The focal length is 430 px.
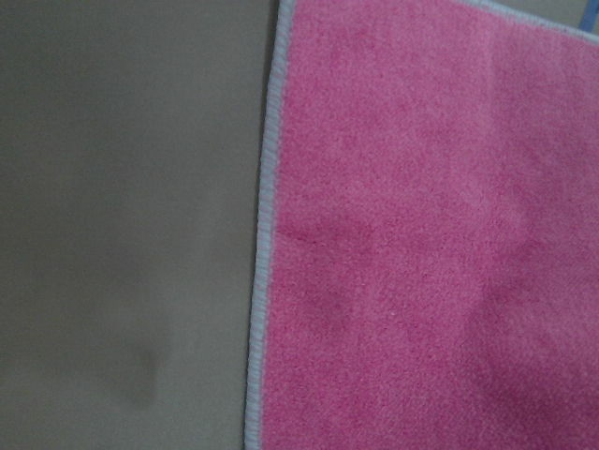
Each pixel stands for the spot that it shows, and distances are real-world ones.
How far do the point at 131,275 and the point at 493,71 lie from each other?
19.4cm

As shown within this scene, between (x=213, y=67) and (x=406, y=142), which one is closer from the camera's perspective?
(x=213, y=67)

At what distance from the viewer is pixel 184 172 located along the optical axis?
16.9cm

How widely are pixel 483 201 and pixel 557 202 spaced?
5.1cm

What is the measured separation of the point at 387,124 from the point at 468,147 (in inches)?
1.85

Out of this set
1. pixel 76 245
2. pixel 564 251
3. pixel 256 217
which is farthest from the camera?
pixel 564 251

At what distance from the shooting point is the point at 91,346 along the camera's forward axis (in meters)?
0.161

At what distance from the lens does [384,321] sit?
0.198 m

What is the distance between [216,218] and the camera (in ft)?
0.572

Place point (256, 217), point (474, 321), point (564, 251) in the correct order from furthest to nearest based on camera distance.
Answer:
point (564, 251) → point (474, 321) → point (256, 217)

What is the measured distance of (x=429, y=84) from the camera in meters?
0.203

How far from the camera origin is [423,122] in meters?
0.203

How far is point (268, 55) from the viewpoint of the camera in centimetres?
17.7

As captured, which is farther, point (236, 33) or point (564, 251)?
point (564, 251)

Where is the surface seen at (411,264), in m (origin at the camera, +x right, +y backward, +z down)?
(0.052, -0.202, 0.018)

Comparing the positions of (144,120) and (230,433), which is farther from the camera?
(230,433)

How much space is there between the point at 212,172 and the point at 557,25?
200mm

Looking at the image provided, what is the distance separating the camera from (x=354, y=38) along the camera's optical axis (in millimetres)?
189

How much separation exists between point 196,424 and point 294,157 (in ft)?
0.384

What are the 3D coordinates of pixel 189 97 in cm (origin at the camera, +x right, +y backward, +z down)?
(-4.2, -16.7, -5.0)

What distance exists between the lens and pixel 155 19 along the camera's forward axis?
16.1cm

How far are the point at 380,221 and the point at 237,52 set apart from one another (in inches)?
3.68

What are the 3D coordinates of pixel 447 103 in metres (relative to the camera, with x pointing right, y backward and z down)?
(0.071, -0.207, -0.059)
